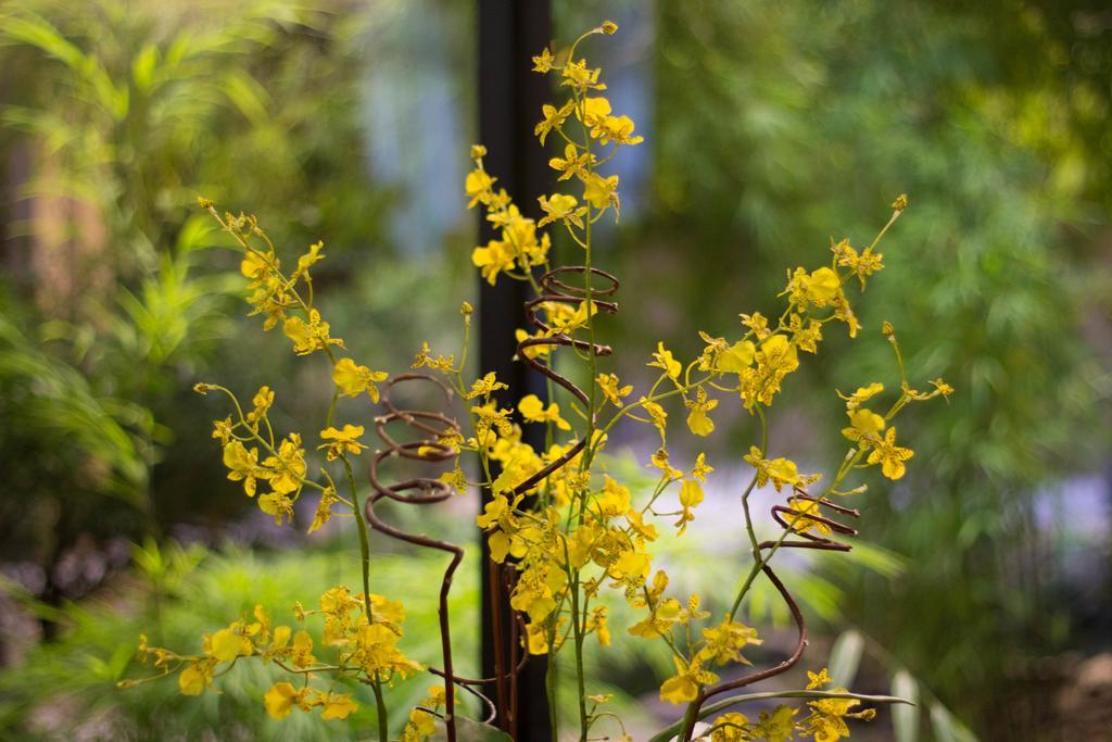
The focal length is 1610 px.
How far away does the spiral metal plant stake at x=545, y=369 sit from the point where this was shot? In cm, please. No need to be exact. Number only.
85

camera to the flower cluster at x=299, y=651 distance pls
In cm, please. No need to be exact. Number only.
79

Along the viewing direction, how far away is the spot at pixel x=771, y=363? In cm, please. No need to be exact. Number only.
76

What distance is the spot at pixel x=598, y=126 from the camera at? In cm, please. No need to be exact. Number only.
78

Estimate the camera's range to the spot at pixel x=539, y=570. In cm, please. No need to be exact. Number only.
78

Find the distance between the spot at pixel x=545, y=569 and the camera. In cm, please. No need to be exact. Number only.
77

